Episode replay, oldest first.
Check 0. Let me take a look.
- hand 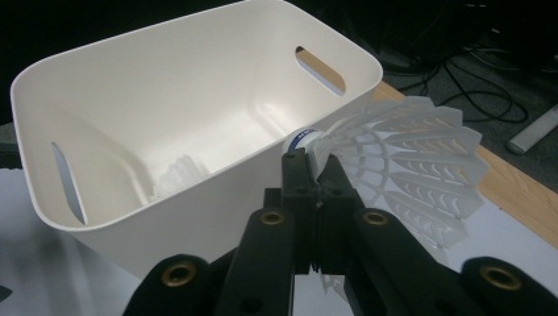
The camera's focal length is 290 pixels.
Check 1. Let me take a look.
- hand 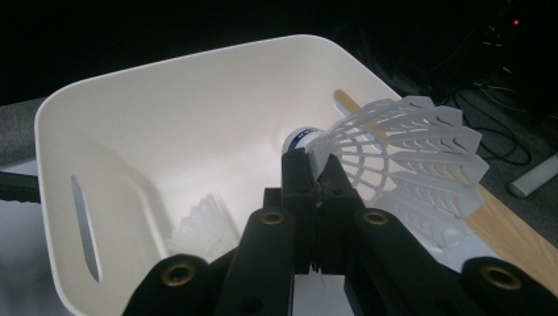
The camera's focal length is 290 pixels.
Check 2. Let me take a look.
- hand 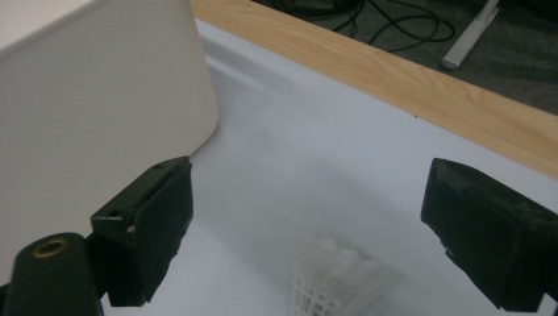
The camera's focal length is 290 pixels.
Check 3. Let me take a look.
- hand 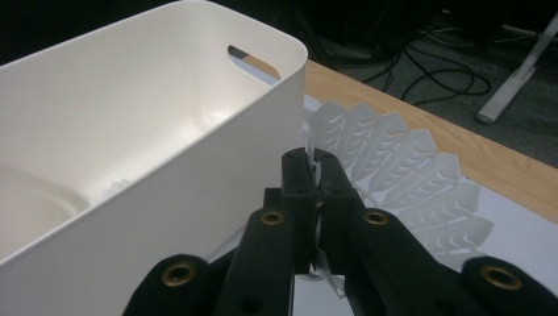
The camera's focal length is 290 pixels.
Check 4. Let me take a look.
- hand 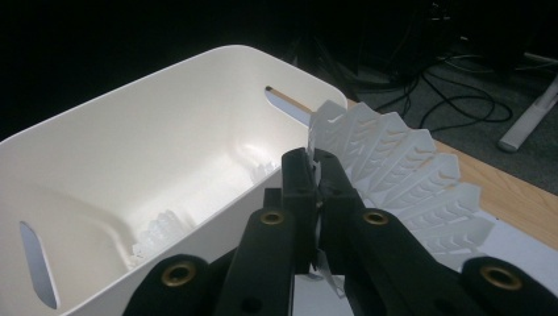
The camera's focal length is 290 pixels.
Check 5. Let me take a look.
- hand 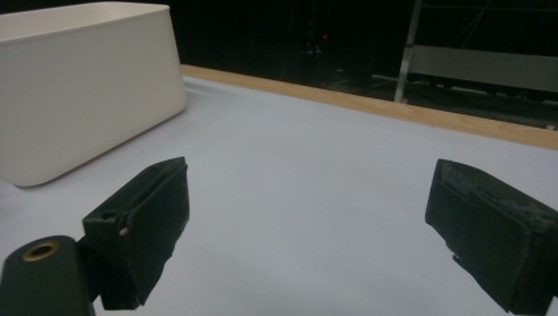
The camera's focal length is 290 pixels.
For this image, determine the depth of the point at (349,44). 180.8 cm.
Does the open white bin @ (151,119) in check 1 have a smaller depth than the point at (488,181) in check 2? Nope.
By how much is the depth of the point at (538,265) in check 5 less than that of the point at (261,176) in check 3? 18.5 cm.
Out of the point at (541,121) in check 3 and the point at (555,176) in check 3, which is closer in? The point at (555,176) in check 3.
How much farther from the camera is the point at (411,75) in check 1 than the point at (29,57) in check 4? 52.2 cm.
